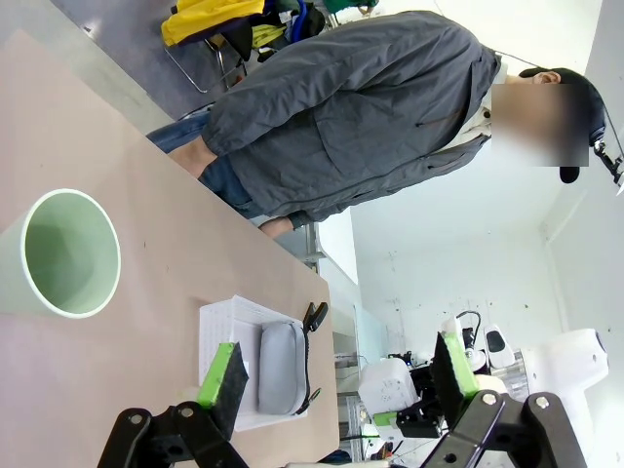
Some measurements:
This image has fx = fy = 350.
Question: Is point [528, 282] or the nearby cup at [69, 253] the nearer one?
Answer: It looks like the nearby cup at [69, 253] is nearer.

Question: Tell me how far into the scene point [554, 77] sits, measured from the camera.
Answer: Close to 57.8cm.

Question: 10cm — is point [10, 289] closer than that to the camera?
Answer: no

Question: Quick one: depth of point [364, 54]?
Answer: I'd estimate 54.6cm.

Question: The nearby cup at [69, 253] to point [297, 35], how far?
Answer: Estimated: 254.4cm.

